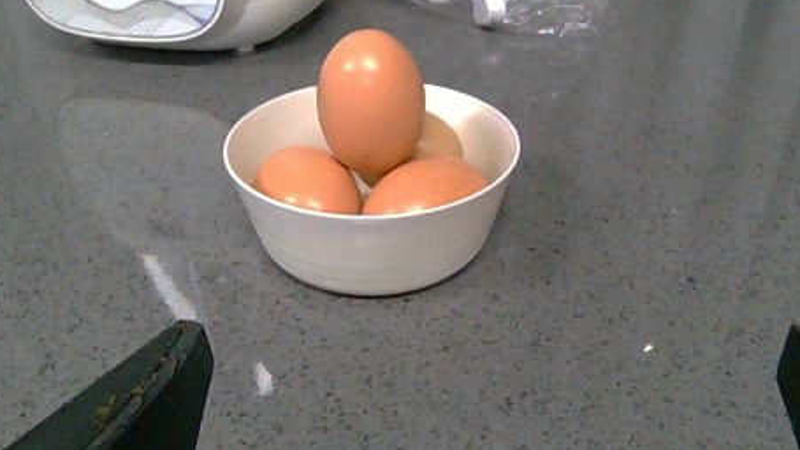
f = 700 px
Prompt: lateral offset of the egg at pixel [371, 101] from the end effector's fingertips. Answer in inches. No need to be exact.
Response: left 1 in

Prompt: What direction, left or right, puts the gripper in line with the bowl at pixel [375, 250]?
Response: left

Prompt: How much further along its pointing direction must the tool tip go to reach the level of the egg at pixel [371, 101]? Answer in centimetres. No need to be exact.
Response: 17 cm

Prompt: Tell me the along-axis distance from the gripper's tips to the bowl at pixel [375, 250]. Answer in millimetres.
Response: 129 mm

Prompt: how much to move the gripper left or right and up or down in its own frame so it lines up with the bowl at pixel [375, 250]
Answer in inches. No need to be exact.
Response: left 1 in, down 3 in

